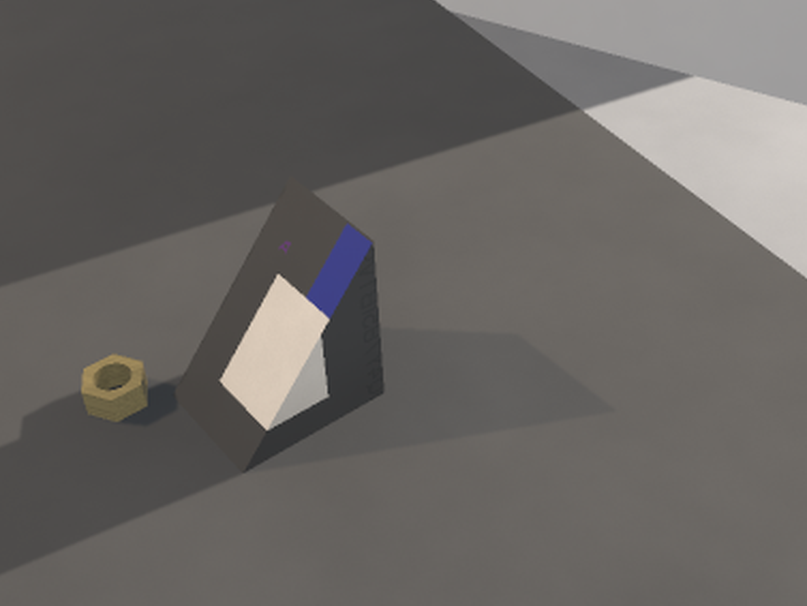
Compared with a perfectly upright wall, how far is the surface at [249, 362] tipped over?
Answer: 41°
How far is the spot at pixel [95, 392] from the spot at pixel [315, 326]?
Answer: 3 inches
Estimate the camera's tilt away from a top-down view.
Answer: 49°
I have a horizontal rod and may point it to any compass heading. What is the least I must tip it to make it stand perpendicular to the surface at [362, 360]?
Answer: 0°
